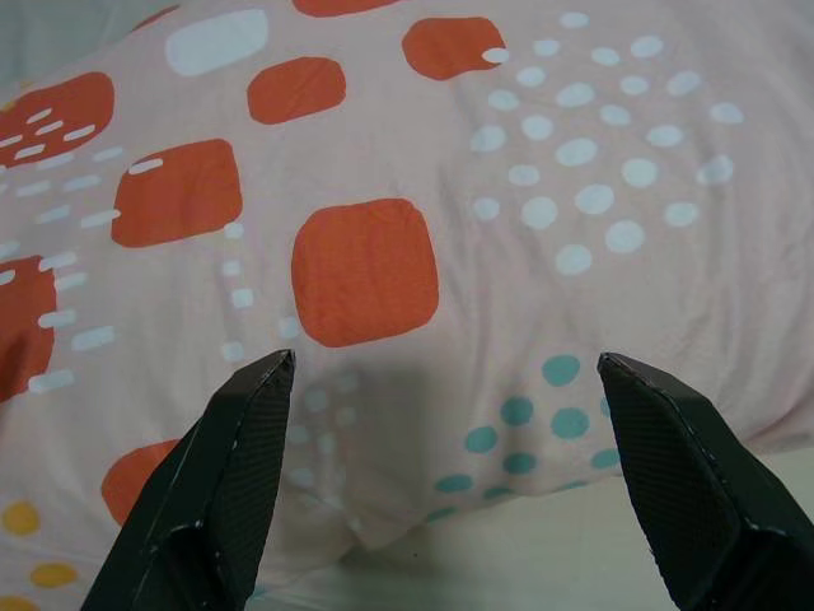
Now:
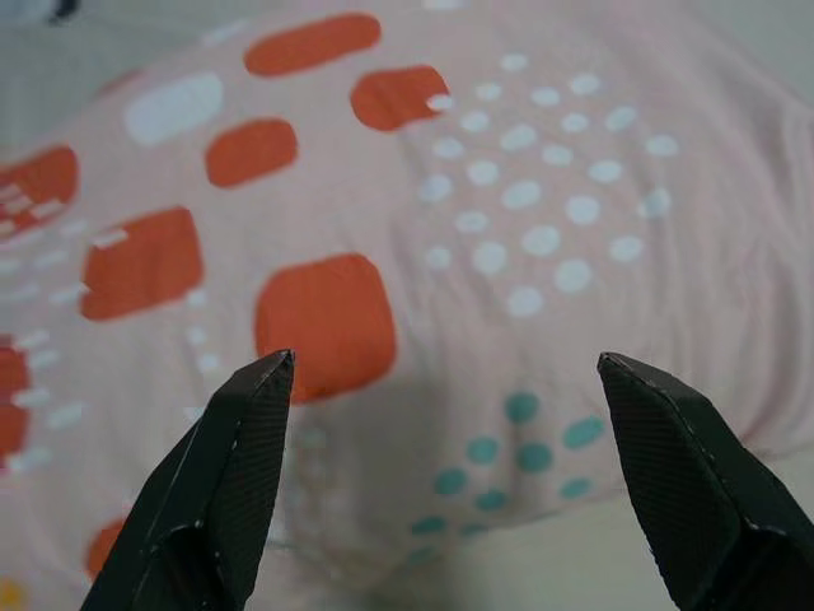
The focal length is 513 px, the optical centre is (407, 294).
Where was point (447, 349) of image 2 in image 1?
[489, 303]
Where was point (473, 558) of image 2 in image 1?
[487, 527]
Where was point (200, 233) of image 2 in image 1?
[240, 167]
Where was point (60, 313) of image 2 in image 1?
[91, 238]
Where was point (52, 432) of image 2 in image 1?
[77, 356]
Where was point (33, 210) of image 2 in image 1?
[65, 135]
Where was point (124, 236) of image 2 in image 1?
[160, 165]
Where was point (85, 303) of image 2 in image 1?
[118, 229]
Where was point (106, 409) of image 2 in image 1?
[134, 337]
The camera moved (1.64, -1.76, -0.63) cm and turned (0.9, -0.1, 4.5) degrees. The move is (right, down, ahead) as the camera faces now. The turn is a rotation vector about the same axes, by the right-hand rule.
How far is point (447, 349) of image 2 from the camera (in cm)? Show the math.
Match in image 1: (489, 303)
Lens distortion: small
Without the rotation = (489, 303) rotated by (-0.9, 0.1, -4.5) degrees = (491, 305)
Parallax in x = 491 - 447 = 44 px
Pixels from centre = 491 - 407 = 84 px
Depth = (focal length * move right - pixels from centre * move ahead) / parallax = (513 * 1.64 - 84 * (-0.63)) / 44 = (841.32 - (-52.92)) / 44 = 894.24 / 44 = 20.3 cm
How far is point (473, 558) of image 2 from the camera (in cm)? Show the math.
Match in image 1: (487, 527)
Lens distortion: small
Without the rotation = (487, 527) rotated by (-0.9, 0.1, -4.5) degrees = (507, 530)
Parallax in x = 507 - 473 = 34 px
Pixels from centre = 507 - 407 = 100 px
Depth = (focal length * move right - pixels from centre * move ahead) / parallax = (513 * 1.64 - 100 * (-0.63)) / 34 = (841.32 - (-63)) / 34 = 904.32 / 34 = 26.6 cm
